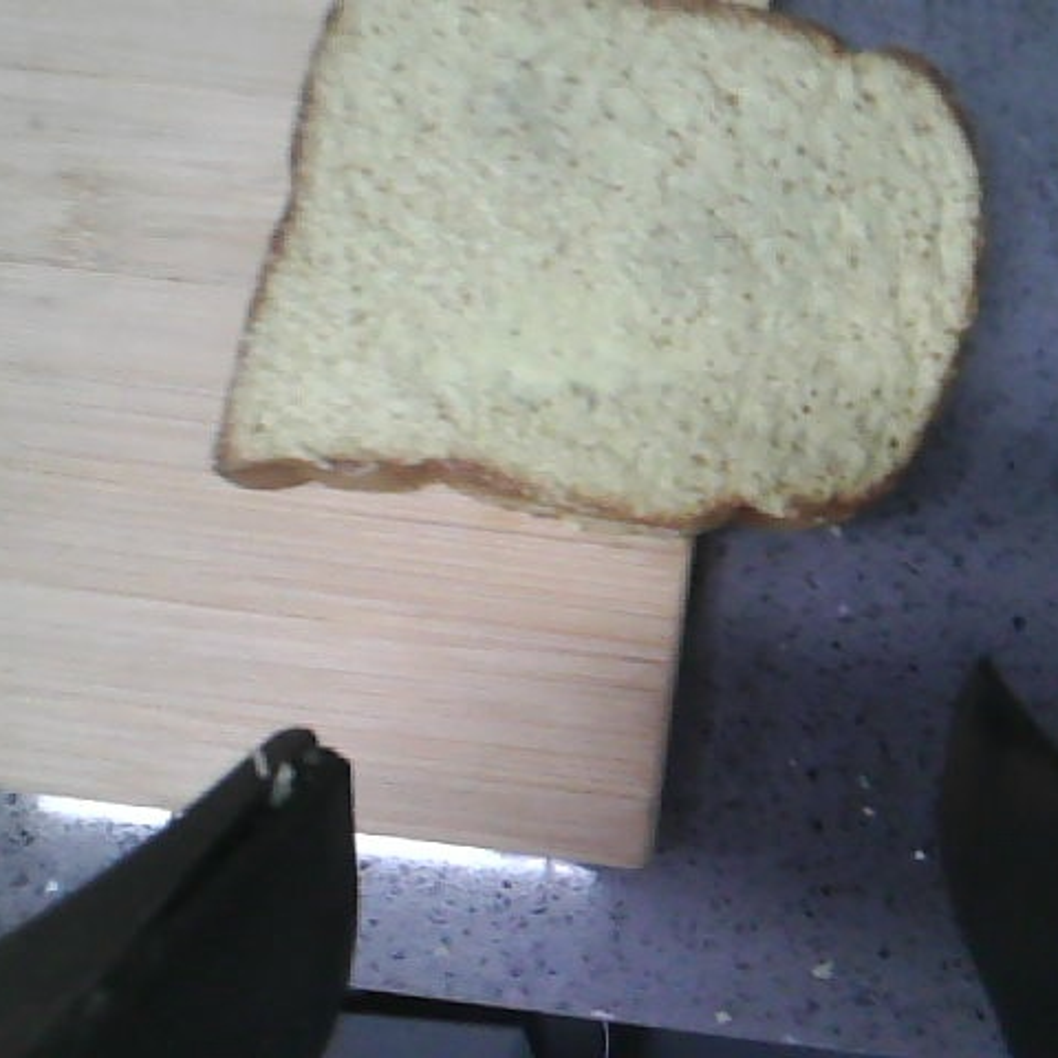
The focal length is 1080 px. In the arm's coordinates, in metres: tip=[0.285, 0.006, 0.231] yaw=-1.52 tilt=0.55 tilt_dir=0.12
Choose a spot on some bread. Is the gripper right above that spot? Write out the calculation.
Bread: pixel (618, 258)
Spot straight below the gripper: (667, 757)
Error right in the picture: about -0.007 m
Error up in the picture: about 0.099 m
Picture right, in the arm's axes = (cos(yaw), sin(yaw)) = (cos(-1.52), sin(-1.52)) = (0.051, -0.999)
Picture up, in the arm's axes = (-sin(yaw), cos(yaw)) = (0.999, 0.051)
Move = error right * picture right + error up * picture up = -0.007 * (0.051, -0.999) + 0.099 * (0.999, 0.051) = (0.099, 0.012) m
New position = tip + move = (0.285, 0.006) + (0.099, 0.012) = (0.384, 0.018) m
Distance to move = sqrt(0.099^2 + 0.012^2) = 0.100 m
Lined up (within 0.02 m)? 0.100 >= 0.02, so no
